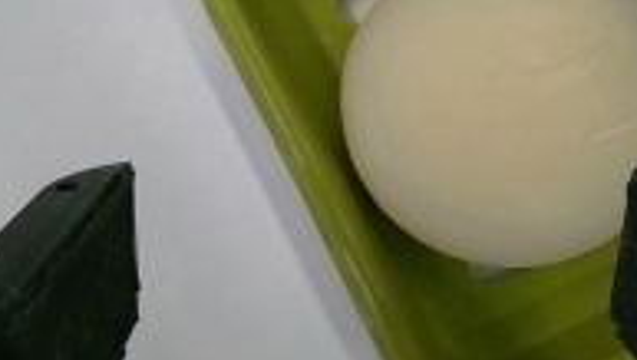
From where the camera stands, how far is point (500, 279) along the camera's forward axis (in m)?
0.169

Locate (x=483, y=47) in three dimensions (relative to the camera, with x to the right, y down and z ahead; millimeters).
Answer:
(31, -25, 134)

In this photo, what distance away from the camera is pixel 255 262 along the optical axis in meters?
0.184

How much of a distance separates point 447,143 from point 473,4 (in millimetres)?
27

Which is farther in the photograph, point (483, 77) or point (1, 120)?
point (1, 120)

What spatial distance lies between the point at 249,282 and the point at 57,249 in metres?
0.113

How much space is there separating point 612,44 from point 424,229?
0.049 metres

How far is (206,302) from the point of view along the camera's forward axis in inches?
7.28

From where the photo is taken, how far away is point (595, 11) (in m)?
0.132

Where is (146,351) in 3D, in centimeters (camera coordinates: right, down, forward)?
(-4.4, 4.4, 18.7)

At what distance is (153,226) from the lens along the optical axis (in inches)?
7.33

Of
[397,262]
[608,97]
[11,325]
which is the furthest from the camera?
[397,262]

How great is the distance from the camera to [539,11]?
0.435 feet

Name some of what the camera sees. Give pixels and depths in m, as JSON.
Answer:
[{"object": "round soap bar", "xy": [513, 120], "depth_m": 0.133}]

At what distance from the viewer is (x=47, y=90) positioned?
189 mm

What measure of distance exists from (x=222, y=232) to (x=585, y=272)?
0.289ft

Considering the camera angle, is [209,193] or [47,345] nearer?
[47,345]

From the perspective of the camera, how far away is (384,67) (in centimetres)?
13.9
